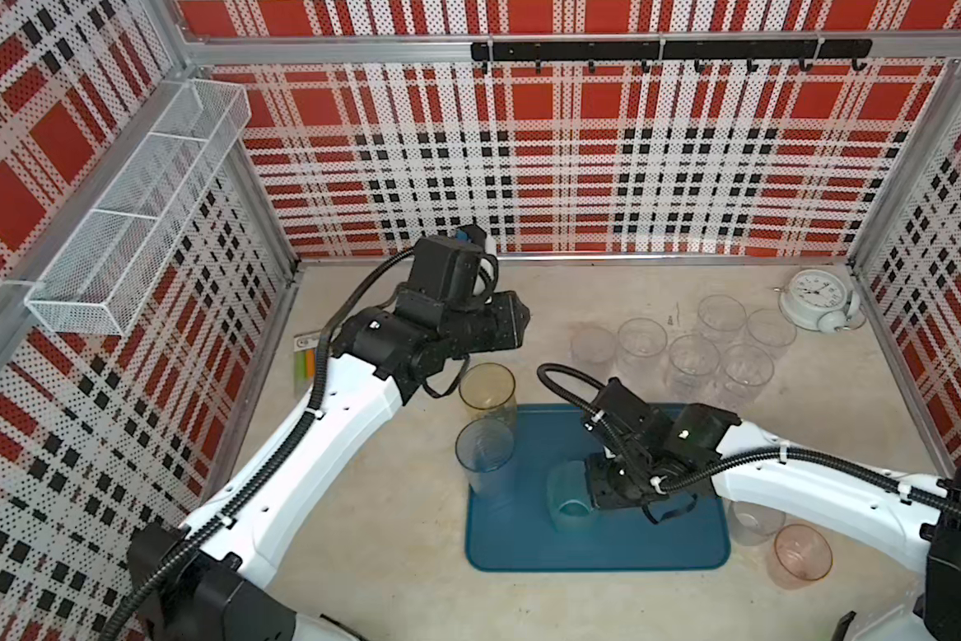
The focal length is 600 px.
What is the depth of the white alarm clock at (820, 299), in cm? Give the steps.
Opposite edges: (780, 299), (860, 299)
Real size ≈ 13.9 cm
Size in the image = 860 - 780 = 80 px
Depth = focal length * real size / size in the image = 600 * 13.9 / 80 = 104.2 cm
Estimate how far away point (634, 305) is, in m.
1.158
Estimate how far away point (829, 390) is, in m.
1.036
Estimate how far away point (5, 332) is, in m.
0.593
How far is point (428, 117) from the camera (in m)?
1.027
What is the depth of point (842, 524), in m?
0.492
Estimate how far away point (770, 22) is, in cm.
90.4
